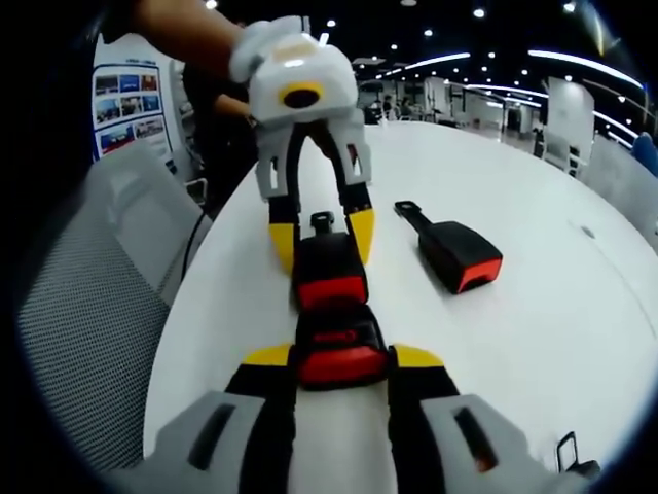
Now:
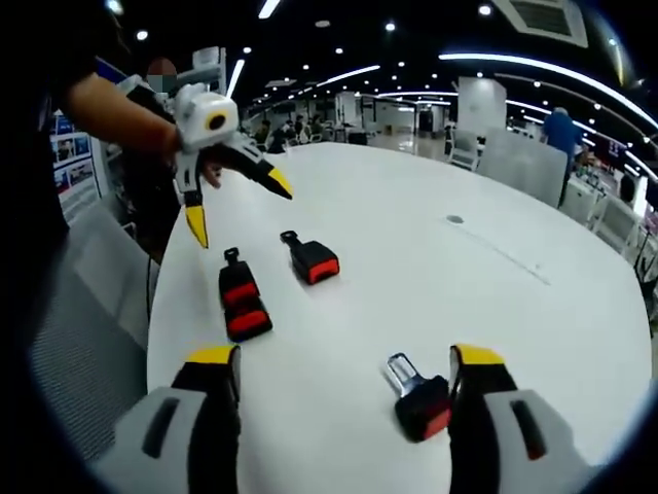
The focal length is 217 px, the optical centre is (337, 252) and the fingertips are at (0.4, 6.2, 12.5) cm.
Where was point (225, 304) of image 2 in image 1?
[301, 303]
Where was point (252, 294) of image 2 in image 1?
[357, 299]
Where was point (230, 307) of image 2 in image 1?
[311, 311]
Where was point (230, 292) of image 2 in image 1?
[314, 285]
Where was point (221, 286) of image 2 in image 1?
[297, 269]
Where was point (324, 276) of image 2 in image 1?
[476, 282]
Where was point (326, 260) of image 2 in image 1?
[488, 260]
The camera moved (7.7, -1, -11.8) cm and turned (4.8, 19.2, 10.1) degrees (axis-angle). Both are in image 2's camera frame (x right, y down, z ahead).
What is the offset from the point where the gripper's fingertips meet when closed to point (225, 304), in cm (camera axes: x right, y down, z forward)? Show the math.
Same point in image 1: (301, 303)
Lens distortion: too large to triangulate
Estimated depth ≈ 23.9 cm
Right of the camera ≈ -13.8 cm
Down from the camera ≈ 6.4 cm
Offset = (right, down, depth) − fingertips = (-13.8, 6.4, 23.9) − (0.4, 6.2, 12.5) = (-14.2, 0.2, 11.4) cm
Between the fingers? no
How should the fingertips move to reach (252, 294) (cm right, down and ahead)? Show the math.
Same point in image 1: (357, 299)
Lens distortion: too large to triangulate
Estimated depth ≈ 24.6 cm
Right of the camera ≈ -10.3 cm
Down from the camera ≈ 5.2 cm
Offset = (right, down, depth) − fingertips = (-10.3, 5.2, 24.6) − (0.4, 6.2, 12.5) = (-10.7, -1.0, 12.1) cm
Between the fingers? no
